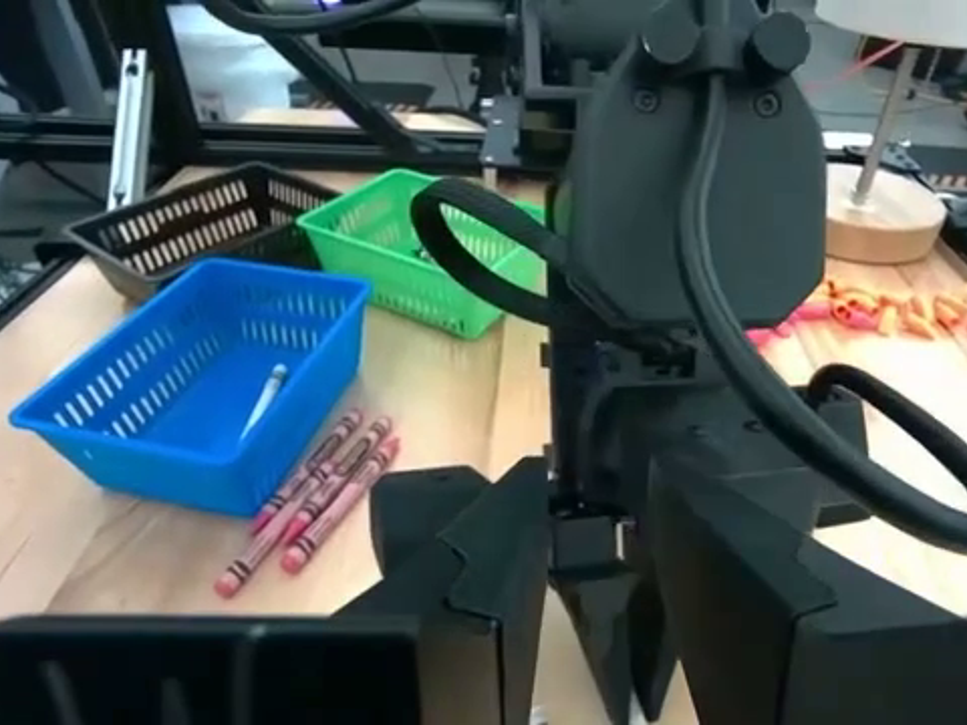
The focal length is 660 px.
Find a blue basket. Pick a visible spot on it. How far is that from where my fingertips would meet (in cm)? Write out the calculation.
Where the fingertips would meet: at (608, 477), depth ≈ 10.9 cm
Blue basket: at (142, 411), depth ≈ 35.6 cm
Forward = object depth - fingertip depth = 35.6 - 10.9 = 24.7 cm
Right of the fingertips ≈ -23.2 cm
Down from the fingertips ≈ 0.6 cm
Total distance = √(forward² + right² + down²) = √(24.7² + (-23.2)² + 0.6²) = 33.9 cm
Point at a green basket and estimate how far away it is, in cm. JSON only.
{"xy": [353, 254], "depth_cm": 43.0}
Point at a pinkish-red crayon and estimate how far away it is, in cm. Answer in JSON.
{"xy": [335, 474], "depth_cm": 33.6}
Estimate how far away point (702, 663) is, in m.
0.082
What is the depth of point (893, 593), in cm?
6.1
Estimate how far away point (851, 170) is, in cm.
60.6
